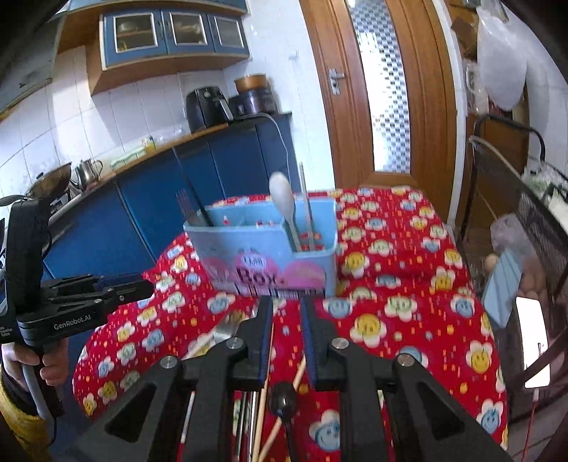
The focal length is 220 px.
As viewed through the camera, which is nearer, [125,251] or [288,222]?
[288,222]

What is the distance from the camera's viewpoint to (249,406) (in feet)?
0.536

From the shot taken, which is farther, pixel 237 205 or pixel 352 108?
pixel 352 108

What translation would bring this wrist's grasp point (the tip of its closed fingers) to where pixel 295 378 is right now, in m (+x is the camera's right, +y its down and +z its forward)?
(0.010, 0.089, 0.053)

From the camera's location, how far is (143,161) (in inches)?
24.75

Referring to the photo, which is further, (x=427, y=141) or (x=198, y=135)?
(x=427, y=141)

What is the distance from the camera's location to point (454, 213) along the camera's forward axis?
3.610ft

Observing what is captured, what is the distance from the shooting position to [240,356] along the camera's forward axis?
0.234 feet

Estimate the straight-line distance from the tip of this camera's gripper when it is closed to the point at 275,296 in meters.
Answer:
0.157

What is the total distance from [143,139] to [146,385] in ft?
4.595

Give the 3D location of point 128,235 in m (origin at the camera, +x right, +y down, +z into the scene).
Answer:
(-0.565, -0.042, 0.640)

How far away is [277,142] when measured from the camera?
132.2 centimetres

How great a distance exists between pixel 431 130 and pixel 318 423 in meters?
1.456

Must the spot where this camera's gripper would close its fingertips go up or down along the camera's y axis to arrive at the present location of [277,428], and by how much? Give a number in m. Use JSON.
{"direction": "down", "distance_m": 0.123}

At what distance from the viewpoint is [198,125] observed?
41.20 inches

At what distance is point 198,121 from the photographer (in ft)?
3.391

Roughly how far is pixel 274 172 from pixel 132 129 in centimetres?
96.7

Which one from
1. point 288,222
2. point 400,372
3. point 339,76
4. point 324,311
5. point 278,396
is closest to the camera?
point 400,372

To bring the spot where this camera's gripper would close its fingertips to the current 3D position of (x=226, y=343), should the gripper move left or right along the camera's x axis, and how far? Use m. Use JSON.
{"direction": "left", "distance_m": 0.023}

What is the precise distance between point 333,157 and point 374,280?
131.8 centimetres

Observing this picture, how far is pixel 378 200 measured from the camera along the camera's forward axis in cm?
44.0

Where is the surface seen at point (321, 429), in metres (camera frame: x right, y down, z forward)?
(0.032, 0.155, 0.135)

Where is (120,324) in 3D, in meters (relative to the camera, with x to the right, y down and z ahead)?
(-0.280, 0.131, 0.275)

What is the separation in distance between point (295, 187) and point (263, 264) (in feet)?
4.773

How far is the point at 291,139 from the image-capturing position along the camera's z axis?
1.472 meters

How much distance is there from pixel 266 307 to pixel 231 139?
1.085 m

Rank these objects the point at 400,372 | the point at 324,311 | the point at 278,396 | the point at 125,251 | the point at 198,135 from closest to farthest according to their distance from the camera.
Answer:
the point at 400,372
the point at 278,396
the point at 324,311
the point at 125,251
the point at 198,135
